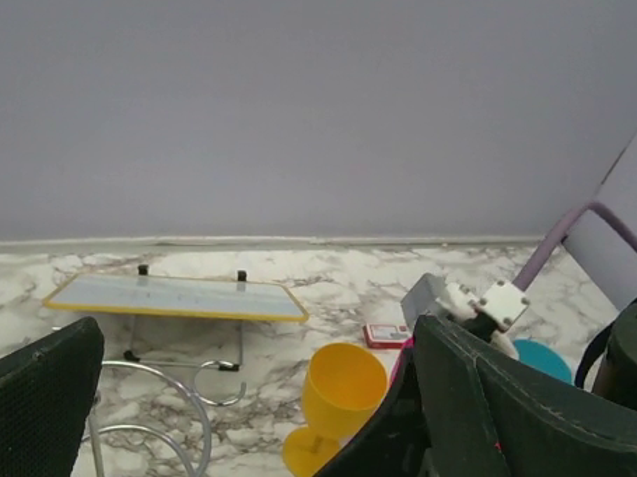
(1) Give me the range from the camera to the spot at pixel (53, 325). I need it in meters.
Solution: 0.712 m
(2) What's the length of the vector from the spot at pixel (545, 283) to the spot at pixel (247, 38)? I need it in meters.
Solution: 0.688 m
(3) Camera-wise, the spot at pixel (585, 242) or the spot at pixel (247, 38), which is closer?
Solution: the spot at pixel (247, 38)
